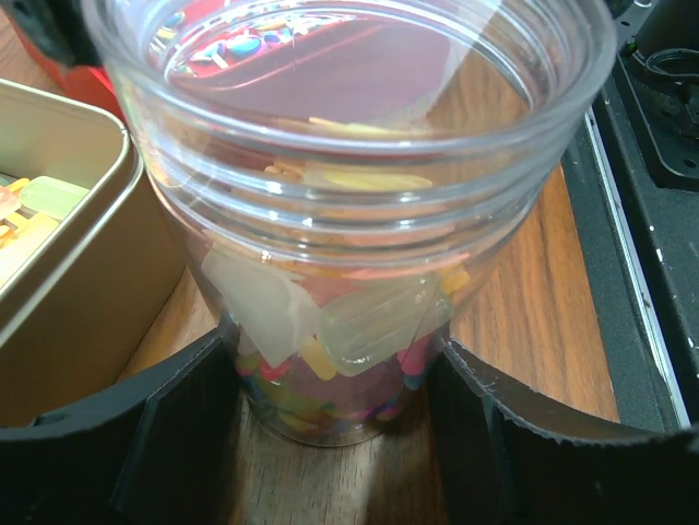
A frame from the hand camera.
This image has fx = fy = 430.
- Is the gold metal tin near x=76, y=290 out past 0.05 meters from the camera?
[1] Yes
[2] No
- 1
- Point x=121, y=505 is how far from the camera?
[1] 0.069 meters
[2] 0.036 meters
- 1
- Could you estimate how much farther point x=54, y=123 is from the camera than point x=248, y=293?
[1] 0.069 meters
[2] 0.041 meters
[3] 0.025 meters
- 1
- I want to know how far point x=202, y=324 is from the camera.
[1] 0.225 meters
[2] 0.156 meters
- 2
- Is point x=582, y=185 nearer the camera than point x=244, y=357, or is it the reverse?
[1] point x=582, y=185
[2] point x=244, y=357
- 2
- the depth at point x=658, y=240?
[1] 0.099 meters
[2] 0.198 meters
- 2
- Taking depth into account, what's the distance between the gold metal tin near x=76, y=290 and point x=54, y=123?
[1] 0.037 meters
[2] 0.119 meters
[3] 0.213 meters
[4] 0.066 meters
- 4
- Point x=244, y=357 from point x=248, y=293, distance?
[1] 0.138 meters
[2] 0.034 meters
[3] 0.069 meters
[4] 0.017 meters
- 2
